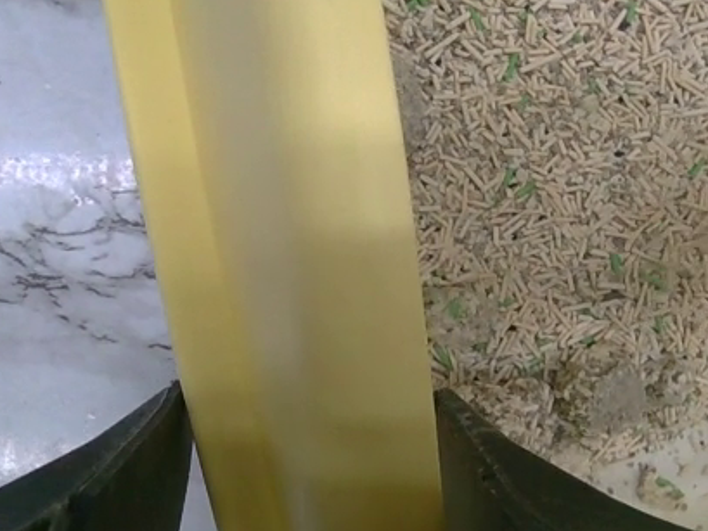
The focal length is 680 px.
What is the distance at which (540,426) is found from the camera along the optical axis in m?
0.217

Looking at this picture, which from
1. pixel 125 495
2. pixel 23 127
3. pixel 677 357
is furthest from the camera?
pixel 677 357

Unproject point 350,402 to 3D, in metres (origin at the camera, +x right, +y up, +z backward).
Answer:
(-0.001, -0.022, -0.107)

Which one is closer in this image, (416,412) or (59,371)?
(416,412)

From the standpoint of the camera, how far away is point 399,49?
19.7 cm

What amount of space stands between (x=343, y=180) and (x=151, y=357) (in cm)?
12.8

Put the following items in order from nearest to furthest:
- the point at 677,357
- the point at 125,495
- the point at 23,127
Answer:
1. the point at 125,495
2. the point at 23,127
3. the point at 677,357

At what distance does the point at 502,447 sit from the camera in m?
0.104

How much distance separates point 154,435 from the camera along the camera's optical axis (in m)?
0.115

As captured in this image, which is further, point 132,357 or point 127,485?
point 132,357

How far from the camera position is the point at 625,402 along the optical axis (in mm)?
221

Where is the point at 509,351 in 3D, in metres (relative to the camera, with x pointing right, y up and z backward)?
(0.049, -0.027, -0.212)

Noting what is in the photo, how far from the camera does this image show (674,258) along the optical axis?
218 millimetres

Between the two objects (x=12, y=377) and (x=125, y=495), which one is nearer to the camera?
(x=125, y=495)

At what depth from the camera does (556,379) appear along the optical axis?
216mm

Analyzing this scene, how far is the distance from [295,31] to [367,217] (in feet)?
0.096

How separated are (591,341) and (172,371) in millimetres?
133

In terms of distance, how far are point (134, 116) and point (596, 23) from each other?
14.0 centimetres

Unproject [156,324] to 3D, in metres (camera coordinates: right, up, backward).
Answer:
(-0.061, -0.018, -0.208)

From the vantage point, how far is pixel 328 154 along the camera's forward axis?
0.104 metres

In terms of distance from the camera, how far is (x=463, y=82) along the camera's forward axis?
20.1 centimetres

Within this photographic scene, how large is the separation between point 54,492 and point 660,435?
20.0cm

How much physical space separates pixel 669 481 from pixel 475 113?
0.457ft
